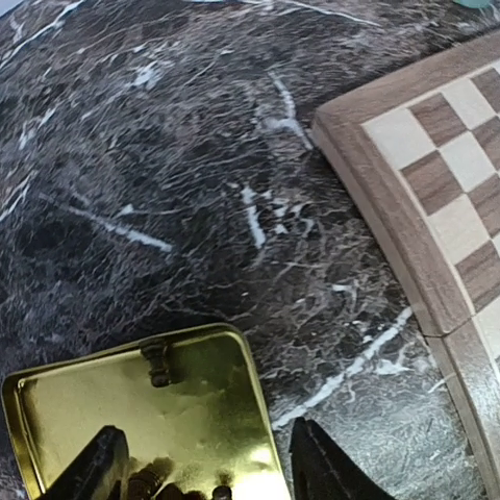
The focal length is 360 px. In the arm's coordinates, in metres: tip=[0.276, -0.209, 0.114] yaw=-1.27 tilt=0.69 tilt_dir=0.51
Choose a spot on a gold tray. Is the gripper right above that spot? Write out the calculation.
Gold tray: at (204, 422)
Spot straight below the gripper: (240, 391)
Offset right in the image ≈ -0.022 m
Offset up in the image ≈ -0.019 m
Image right, in the arm's axes = (cos(yaw), sin(yaw)) = (cos(-1.27), sin(-1.27)) = (0.296, -0.955)
Image up, in the arm's axes = (-sin(yaw), cos(yaw)) = (0.955, 0.296)
Move = offset right * image right + offset up * image up = -0.022 * (0.296, -0.955) + (-0.019) * (0.955, 0.296) = (-0.025, 0.015) m
Target = tip + move = (0.276, -0.209) + (-0.025, 0.015) = (0.251, -0.194) m
Length of the move = sqrt((-0.025)^2 + 0.015^2) = 0.029 m
Lined up (within 0.02 m)? 0.029 >= 0.02, so no
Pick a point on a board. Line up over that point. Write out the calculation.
Board: at (433, 146)
Spot straight below the gripper: (240, 391)
Offset right in the image ≈ 0.120 m
Offset up in the image ≈ 0.126 m
Image right, in the arm's axes = (cos(yaw), sin(yaw)) = (cos(-1.27), sin(-1.27)) = (0.296, -0.955)
Image up, in the arm's axes = (-sin(yaw), cos(yaw)) = (0.955, 0.296)
Move = offset right * image right + offset up * image up = 0.120 * (0.296, -0.955) + 0.126 * (0.955, 0.296) = (0.156, -0.077) m
Target = tip + move = (0.276, -0.209) + (0.156, -0.077) = (0.432, -0.286) m
Length of the move = sqrt(0.156^2 + (-0.077)^2) = 0.174 m
Lined up before the move (within 0.02 m)? 0.174 >= 0.02, so no
